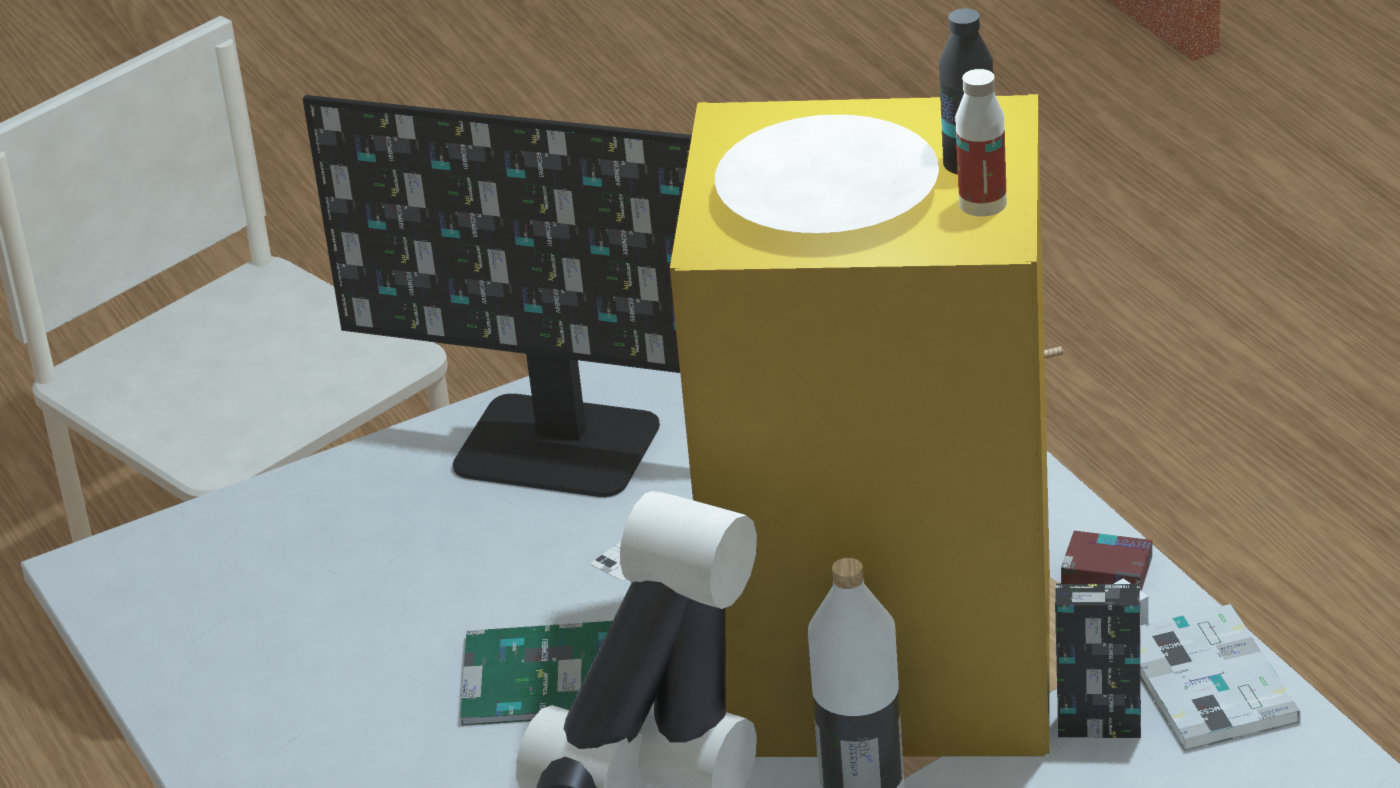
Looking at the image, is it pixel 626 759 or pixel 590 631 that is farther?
pixel 590 631

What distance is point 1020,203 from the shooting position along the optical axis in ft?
10.93

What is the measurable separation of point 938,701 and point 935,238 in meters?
0.55

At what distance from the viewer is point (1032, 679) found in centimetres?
353.9

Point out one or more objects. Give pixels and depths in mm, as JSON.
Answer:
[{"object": "box", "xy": [1106, 559], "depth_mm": 3822}]

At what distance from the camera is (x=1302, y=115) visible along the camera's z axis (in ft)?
19.35

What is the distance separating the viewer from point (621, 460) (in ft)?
13.37

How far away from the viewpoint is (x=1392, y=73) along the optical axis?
19.652 ft

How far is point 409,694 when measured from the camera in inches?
148.19

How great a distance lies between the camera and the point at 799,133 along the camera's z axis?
11.284 ft

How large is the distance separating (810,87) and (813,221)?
110.61 inches

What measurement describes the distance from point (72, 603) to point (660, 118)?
2.33 metres

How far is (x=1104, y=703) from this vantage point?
11.768ft

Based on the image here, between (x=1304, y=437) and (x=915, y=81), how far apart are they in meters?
1.26

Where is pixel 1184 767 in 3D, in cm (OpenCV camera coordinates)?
(50.6, 39.0, 356.8)

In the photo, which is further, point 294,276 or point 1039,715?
point 294,276

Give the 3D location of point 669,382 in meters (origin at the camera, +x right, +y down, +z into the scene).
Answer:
(-0.038, -0.014, 4.216)

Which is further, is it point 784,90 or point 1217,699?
point 784,90
